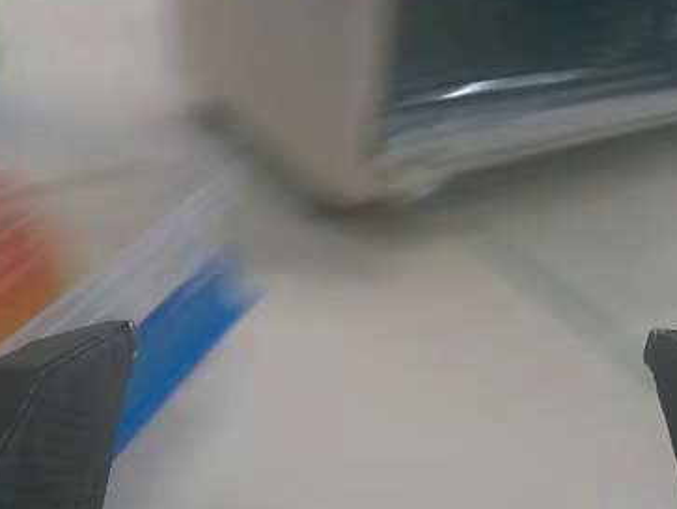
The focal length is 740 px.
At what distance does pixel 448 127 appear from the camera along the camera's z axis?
11.48 inches

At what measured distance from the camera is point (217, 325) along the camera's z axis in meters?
0.188

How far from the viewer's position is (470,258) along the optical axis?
28.4 cm

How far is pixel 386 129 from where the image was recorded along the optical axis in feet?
0.946

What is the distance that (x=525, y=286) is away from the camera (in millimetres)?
270
